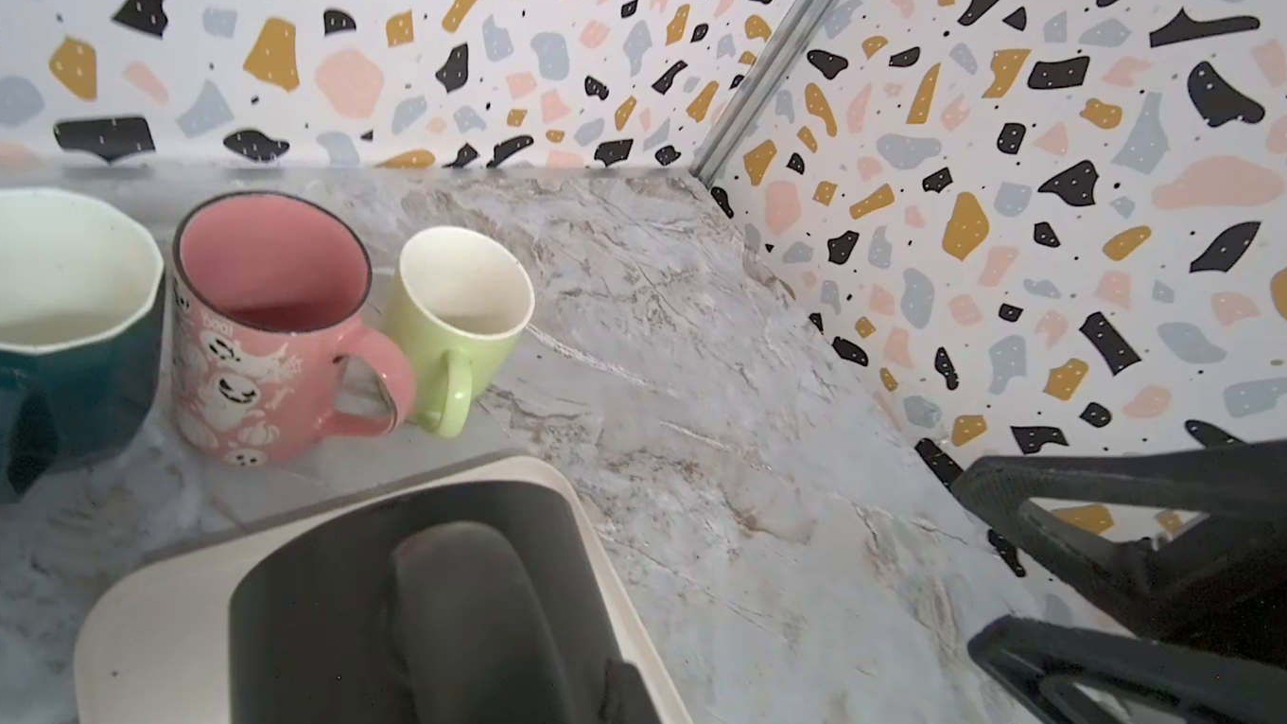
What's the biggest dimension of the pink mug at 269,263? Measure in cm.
13.1cm

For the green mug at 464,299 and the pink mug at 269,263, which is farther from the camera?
the green mug

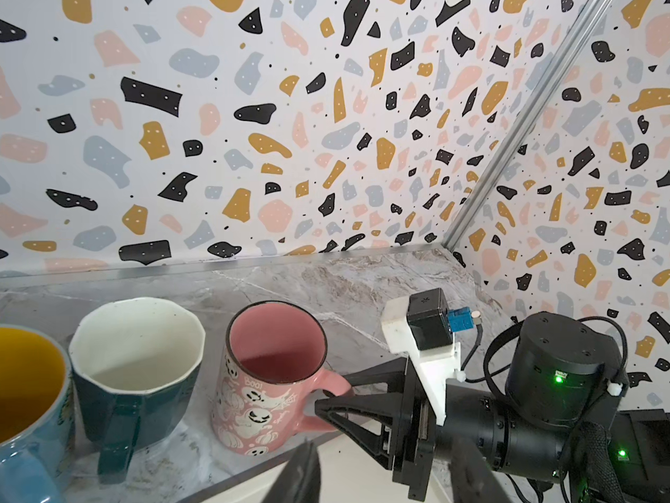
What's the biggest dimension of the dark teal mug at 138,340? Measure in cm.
10.9cm

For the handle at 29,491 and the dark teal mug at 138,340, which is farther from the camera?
the dark teal mug

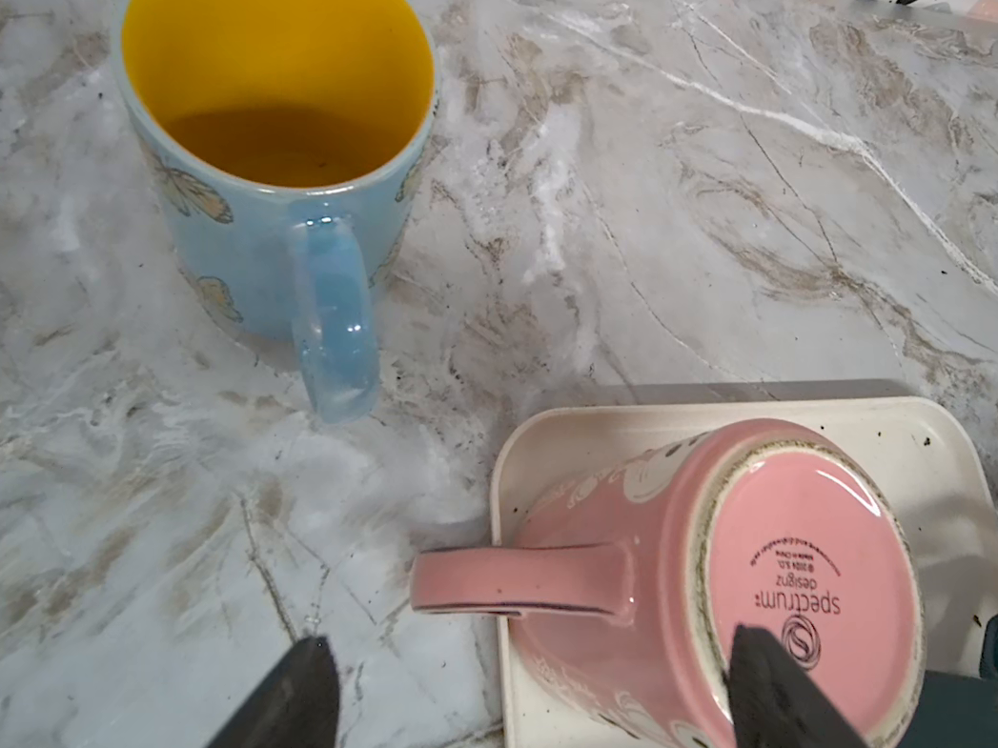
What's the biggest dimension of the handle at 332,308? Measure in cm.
5.9cm

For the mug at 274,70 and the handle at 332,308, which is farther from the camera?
the mug

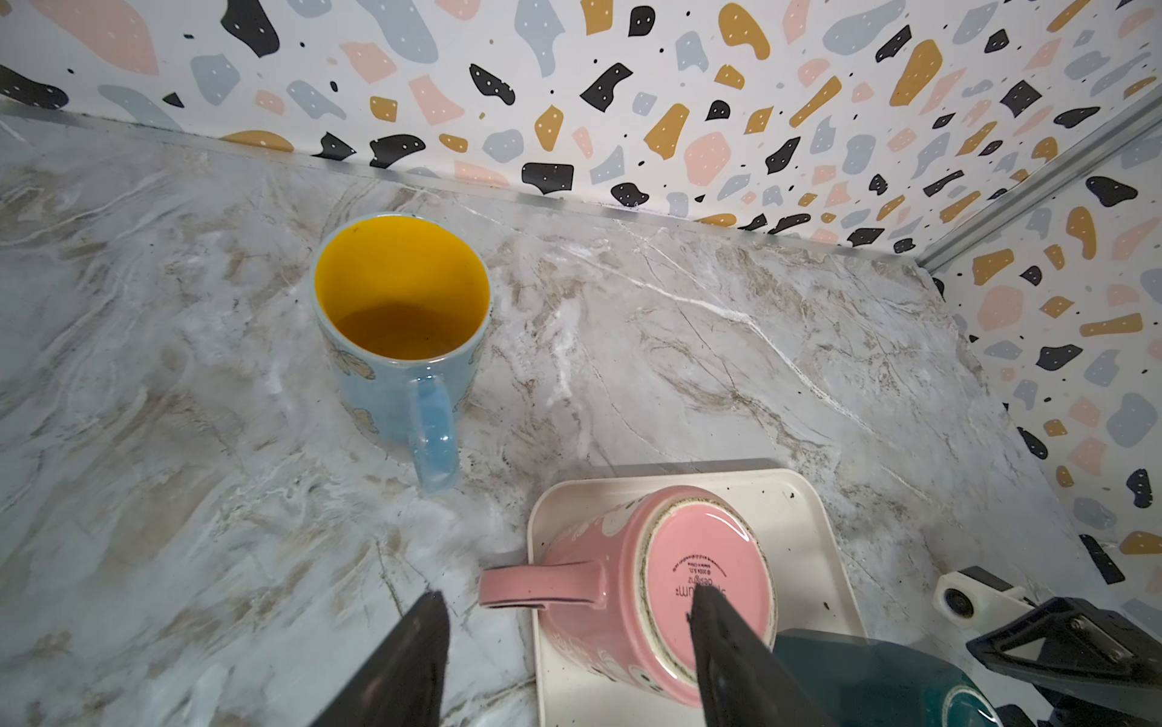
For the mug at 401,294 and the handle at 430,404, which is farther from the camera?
the mug

